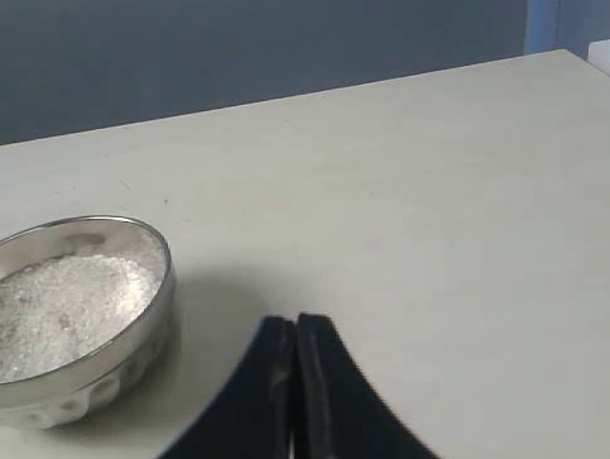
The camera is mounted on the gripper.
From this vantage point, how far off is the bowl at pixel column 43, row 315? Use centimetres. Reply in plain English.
The distance from the camera to the bowl at pixel column 43, row 315 is 37.4 cm.

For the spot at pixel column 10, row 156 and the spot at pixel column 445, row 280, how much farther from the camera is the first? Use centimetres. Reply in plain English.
The camera's distance to the spot at pixel column 10, row 156 is greater than its distance to the spot at pixel column 445, row 280 by 25.6 cm.

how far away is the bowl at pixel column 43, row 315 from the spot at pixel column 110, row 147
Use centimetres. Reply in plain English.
The 3D distance between the spot at pixel column 110, row 147 and the bowl at pixel column 43, row 315 comes to 31.5 cm.

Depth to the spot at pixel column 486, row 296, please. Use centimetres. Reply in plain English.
Measured from the camera, the spot at pixel column 486, row 296 is 39.4 cm away.

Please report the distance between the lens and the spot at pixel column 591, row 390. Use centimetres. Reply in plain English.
Measured from the camera, the spot at pixel column 591, row 390 is 32.9 cm away.

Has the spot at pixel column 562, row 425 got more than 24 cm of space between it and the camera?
yes

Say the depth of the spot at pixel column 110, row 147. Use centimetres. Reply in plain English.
From the viewpoint of this photo, the spot at pixel column 110, row 147 is 65.3 cm away.

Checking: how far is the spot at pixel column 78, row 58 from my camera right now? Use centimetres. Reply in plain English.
Relative to the camera, the spot at pixel column 78, row 58 sits at a depth of 86.3 cm.

